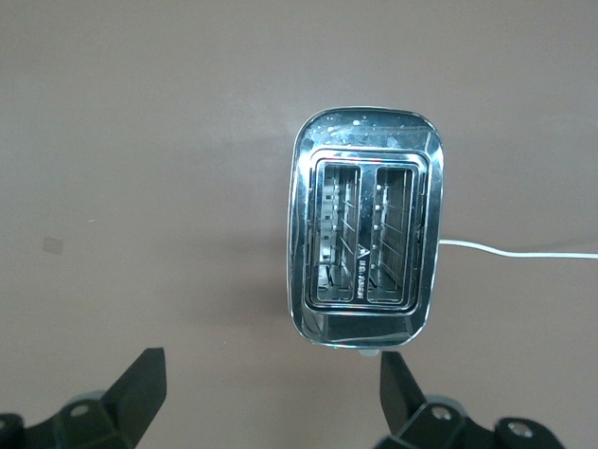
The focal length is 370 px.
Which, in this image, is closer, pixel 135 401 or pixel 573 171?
pixel 135 401

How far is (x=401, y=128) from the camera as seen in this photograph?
0.356 m

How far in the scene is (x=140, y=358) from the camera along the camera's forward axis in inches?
5.86

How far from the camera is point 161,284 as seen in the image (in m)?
0.566

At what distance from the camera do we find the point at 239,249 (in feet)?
1.834

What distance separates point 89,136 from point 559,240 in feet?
2.384

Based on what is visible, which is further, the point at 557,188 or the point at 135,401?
the point at 557,188

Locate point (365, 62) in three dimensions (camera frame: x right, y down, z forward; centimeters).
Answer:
(9.6, -23.2, 52.5)

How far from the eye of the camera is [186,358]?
58.1 centimetres

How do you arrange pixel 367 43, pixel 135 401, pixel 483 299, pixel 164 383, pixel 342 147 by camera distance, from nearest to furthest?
pixel 135 401 → pixel 164 383 → pixel 342 147 → pixel 367 43 → pixel 483 299

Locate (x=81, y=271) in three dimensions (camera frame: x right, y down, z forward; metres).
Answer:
(-0.336, 0.072, 0.563)

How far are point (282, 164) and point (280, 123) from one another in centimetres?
5.9

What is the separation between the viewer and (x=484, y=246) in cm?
55.6

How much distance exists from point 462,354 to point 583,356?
0.194m

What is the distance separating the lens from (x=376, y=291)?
15.65 inches

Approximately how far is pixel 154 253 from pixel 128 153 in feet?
0.504

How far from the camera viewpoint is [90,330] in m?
0.575

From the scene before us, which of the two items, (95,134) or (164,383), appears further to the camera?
(95,134)

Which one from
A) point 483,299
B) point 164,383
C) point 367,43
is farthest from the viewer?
point 483,299

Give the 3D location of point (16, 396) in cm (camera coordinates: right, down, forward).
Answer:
(-45.7, 27.8, 58.9)

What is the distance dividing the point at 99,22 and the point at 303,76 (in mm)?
301

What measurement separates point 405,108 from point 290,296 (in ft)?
1.082

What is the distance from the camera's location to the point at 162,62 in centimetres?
52.7
